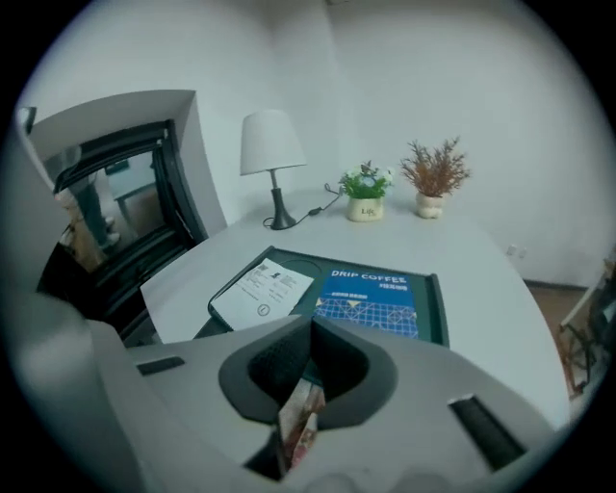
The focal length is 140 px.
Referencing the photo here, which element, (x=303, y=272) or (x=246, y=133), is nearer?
(x=303, y=272)

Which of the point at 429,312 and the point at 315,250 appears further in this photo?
the point at 315,250

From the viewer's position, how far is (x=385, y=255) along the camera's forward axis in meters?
0.31

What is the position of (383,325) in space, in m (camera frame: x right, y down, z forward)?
(0.067, 0.076, 0.115)

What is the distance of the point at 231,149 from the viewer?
532mm

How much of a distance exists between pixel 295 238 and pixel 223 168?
45.9 centimetres

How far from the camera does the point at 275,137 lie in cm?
31.8

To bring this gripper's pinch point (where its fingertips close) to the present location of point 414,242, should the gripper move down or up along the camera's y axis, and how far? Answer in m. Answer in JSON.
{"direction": "up", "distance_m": 0.059}

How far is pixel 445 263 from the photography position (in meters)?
0.25

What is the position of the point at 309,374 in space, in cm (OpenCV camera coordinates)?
(-0.1, 11.7, 10.4)

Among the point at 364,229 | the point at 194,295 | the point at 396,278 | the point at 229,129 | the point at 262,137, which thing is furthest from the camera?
the point at 229,129

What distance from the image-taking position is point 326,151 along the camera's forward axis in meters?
0.81

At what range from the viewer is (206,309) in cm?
22.6

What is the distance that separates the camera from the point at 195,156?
0.47 metres

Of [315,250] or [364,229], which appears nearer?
[315,250]

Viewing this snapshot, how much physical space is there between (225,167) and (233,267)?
0.47m

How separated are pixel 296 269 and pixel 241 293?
78 mm

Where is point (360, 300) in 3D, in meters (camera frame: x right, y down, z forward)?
(0.050, 0.057, 0.135)

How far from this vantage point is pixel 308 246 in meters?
0.38

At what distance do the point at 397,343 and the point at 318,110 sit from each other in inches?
41.62

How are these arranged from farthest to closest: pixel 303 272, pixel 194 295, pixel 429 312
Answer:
pixel 194 295 > pixel 303 272 > pixel 429 312

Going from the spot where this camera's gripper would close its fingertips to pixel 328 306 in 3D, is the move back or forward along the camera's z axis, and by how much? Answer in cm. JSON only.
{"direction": "forward", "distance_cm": 3.0}

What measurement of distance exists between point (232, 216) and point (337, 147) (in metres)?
0.71

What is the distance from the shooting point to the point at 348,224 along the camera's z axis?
457 millimetres

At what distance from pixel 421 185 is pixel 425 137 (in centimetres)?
62.1

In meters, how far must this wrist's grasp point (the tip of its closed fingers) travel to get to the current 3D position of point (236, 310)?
0.08

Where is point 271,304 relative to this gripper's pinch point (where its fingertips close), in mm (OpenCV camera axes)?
(-35, 12, 40)
